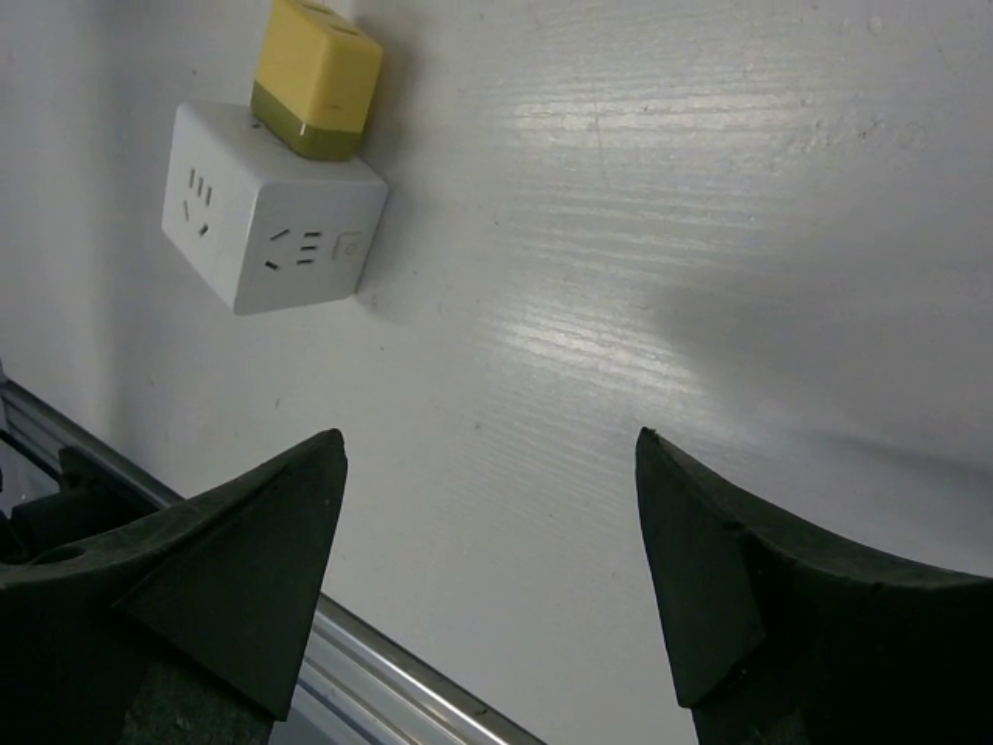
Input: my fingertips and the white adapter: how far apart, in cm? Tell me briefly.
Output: 12.7 centimetres away.
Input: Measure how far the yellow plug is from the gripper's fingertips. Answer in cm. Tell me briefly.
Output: About 15.0 centimetres straight-line.
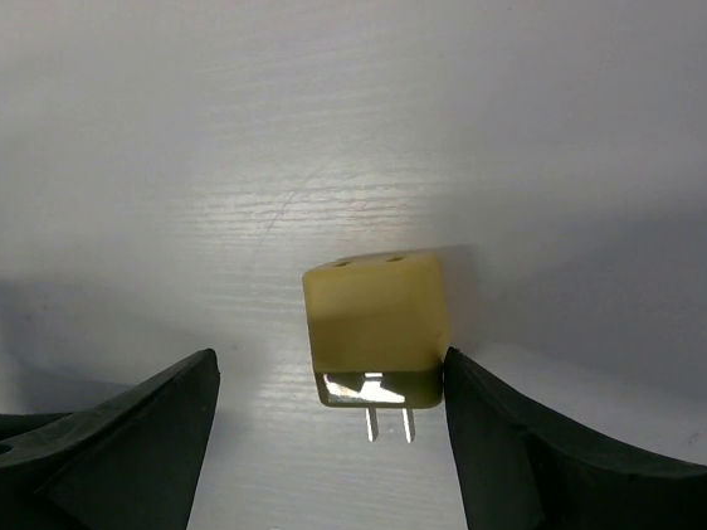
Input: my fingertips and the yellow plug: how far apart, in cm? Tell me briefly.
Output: 1.9 centimetres away.
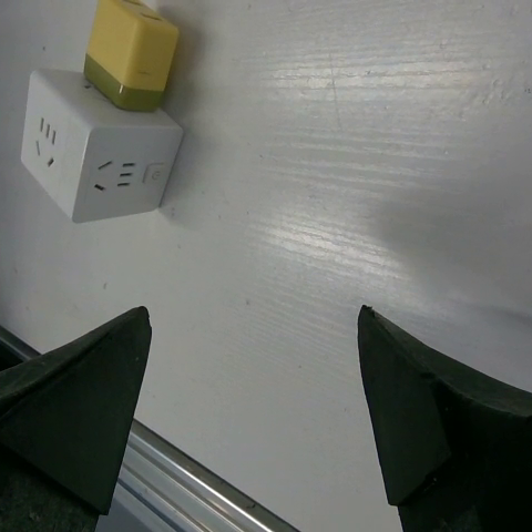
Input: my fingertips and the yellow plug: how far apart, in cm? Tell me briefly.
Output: 14.9 centimetres away.
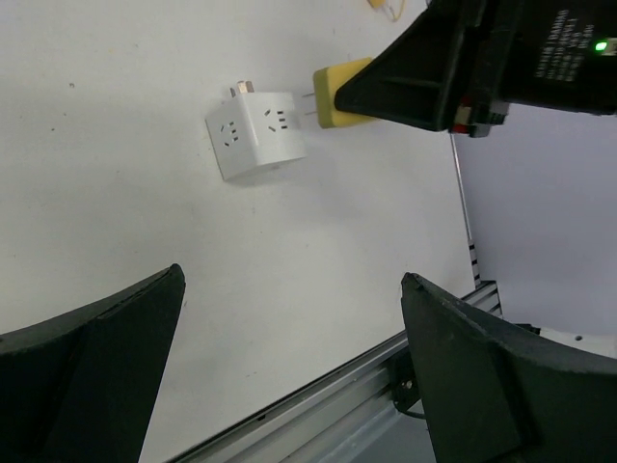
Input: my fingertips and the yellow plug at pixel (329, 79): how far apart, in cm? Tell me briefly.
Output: 16.7 centimetres away.
